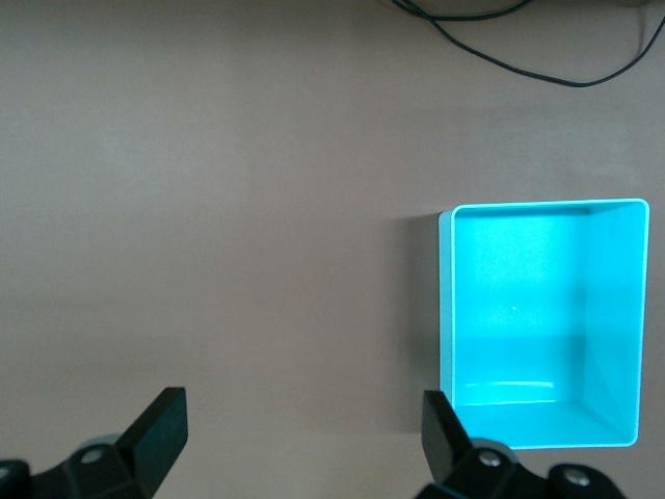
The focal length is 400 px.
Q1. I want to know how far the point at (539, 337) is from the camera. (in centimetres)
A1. ~61.0 centimetres

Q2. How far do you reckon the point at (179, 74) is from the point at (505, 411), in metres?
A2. ~0.690 metres

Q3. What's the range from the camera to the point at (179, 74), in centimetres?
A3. ~56.9 centimetres

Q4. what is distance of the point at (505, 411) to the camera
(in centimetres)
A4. ~60.5 centimetres

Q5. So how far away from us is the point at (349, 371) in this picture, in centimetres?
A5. ~61.8 centimetres

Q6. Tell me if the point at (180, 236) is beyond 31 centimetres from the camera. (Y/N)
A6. Y

